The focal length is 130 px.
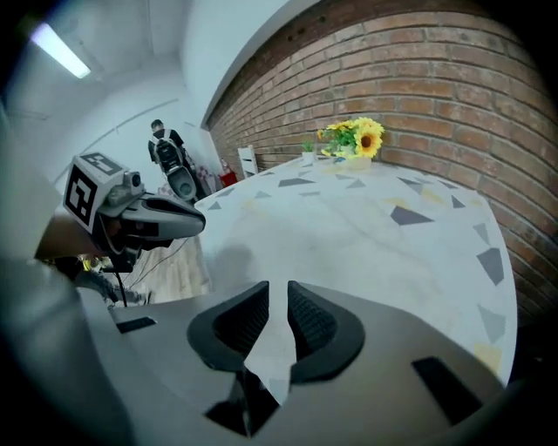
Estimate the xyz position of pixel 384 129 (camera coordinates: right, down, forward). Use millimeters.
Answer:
(356, -313, 331)

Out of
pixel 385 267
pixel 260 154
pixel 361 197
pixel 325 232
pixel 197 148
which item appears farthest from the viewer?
pixel 197 148

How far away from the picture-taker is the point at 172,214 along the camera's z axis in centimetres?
13.5

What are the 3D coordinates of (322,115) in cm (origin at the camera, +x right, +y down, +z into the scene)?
(18.5, -46.6, 48.4)

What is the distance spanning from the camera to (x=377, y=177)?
32.5cm

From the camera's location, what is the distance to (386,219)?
19.2 cm

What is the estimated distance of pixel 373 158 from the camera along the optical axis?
0.421 metres

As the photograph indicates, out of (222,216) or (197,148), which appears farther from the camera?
(197,148)

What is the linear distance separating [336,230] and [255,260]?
134mm

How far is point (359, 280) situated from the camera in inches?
5.07

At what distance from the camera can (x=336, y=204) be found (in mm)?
259

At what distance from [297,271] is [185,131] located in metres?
2.999

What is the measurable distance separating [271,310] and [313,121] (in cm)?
72.0

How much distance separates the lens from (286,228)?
0.759ft

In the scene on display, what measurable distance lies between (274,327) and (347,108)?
0.658 metres

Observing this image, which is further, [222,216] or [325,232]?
[222,216]

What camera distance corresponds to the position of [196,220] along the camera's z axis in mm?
154

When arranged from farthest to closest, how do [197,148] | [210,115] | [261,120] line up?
[197,148] → [210,115] → [261,120]

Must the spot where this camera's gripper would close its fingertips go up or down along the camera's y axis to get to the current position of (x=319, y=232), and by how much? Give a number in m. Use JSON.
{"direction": "up", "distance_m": 0.033}

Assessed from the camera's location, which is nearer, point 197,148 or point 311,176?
point 311,176

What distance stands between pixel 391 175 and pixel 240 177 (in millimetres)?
1836

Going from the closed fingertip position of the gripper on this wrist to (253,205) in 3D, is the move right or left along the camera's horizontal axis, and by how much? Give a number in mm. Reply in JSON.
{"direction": "left", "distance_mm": 64}

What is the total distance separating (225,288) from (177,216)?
0.366 ft

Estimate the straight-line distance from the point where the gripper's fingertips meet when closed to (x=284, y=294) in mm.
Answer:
45

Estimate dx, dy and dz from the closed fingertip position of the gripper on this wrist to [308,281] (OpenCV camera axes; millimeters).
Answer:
(39, 19, 37)

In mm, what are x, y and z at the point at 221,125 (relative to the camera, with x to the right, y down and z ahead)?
(-767, -1240, 1420)

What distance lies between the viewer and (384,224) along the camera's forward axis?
7.26 inches
